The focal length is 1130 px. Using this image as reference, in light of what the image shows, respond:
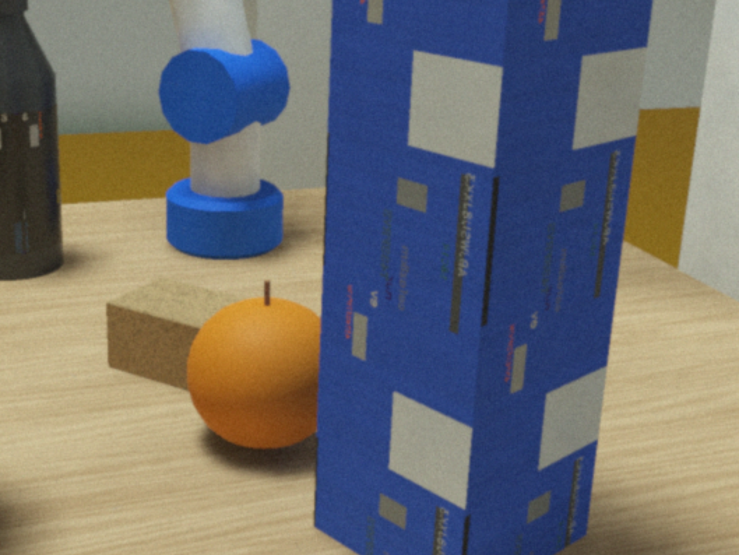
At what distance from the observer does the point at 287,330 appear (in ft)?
1.41

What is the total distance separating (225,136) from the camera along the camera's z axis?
63.5 cm

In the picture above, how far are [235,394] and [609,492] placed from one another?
14.6 cm

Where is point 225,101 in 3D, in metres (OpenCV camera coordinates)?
(-0.080, -0.098, 0.625)

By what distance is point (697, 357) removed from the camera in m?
0.56

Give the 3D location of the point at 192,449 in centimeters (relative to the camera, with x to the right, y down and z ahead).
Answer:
(-7.0, 6.8, 44.8)

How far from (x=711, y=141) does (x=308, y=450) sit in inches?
23.42

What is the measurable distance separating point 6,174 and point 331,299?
294 millimetres

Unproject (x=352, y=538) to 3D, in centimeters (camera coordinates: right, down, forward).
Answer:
(-0.6, 8.8, 38.5)

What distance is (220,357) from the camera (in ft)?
1.40

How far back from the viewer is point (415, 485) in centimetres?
35.7

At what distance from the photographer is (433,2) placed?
310mm

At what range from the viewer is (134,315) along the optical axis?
0.50 m

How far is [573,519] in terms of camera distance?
1.291 ft

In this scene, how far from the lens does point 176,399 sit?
0.49 metres
